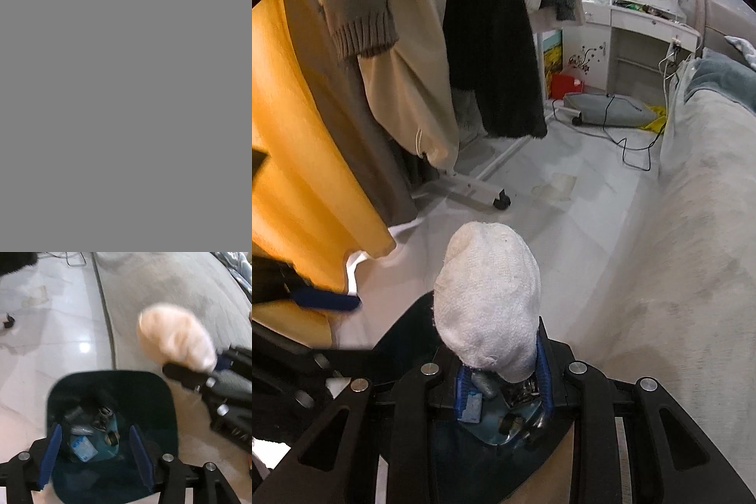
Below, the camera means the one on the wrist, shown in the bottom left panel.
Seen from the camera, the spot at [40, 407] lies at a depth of 43 cm.
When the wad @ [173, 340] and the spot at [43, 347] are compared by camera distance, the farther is the spot at [43, 347].
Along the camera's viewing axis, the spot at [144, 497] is 20 cm out.
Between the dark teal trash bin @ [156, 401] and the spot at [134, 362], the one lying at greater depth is the spot at [134, 362].
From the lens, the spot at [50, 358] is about 49 cm away.
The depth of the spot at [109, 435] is 48 cm.
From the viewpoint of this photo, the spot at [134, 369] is 37 cm away.
